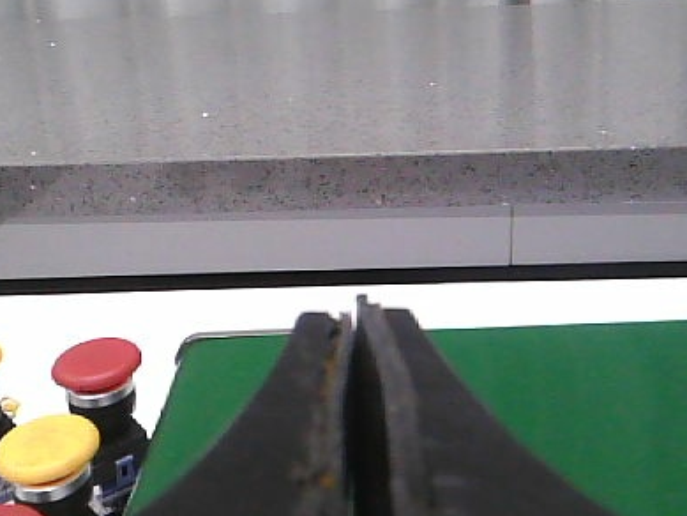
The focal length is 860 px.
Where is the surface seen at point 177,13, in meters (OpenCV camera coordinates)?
(-0.197, -0.290, 1.007)

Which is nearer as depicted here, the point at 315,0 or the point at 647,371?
the point at 647,371

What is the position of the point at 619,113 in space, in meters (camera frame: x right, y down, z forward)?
(0.200, -0.104, 0.622)

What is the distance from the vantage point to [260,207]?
1.927 ft

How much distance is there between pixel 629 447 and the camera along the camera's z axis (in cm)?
32.9

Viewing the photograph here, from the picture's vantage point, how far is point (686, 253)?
0.594m

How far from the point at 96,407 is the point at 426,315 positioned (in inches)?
9.59

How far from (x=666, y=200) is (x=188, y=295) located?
1.080 ft

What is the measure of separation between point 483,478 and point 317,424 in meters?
0.020

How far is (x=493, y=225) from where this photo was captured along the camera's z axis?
590 millimetres

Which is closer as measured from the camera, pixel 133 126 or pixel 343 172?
pixel 343 172

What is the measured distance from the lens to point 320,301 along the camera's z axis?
1.932 feet

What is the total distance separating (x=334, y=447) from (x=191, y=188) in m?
0.510

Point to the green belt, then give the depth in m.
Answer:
(631, 428), 0.338 m

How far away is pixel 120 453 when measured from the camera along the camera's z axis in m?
0.398

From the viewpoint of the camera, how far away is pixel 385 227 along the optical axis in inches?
23.34

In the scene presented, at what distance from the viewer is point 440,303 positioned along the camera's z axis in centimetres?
58.0

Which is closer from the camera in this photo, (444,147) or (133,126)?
(444,147)
